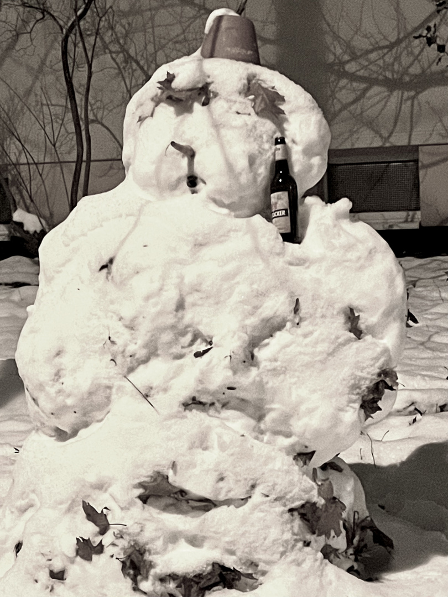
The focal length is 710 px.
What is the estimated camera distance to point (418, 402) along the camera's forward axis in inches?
140

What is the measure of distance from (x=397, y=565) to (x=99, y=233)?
1369mm

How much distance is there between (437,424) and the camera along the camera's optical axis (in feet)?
10.5

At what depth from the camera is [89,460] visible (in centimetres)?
200

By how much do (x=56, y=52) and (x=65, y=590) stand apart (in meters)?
6.21

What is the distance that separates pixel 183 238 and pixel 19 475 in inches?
35.3

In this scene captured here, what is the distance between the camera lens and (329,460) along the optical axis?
7.16 feet

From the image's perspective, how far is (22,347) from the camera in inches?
86.3

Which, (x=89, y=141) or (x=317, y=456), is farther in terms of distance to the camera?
(x=89, y=141)

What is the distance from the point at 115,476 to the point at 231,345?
48cm

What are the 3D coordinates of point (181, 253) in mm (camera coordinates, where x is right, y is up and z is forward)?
(-122, 129, 2025)

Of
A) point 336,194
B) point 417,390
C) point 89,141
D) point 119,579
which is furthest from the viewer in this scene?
point 336,194

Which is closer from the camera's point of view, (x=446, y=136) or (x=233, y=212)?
(x=233, y=212)

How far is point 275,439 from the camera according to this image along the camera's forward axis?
2004 millimetres

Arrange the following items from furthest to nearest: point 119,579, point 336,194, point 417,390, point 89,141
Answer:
1. point 336,194
2. point 89,141
3. point 417,390
4. point 119,579

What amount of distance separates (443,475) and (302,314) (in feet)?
4.00

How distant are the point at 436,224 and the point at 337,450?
552 centimetres

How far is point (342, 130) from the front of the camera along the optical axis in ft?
23.0

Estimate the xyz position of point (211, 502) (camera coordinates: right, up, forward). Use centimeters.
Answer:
(-4, -56, 194)

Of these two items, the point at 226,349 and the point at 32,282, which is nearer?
the point at 226,349

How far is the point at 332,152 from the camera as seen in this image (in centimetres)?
719

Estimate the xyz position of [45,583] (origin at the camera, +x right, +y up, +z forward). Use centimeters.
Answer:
(-49, -79, 196)

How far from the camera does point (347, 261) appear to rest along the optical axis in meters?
2.07
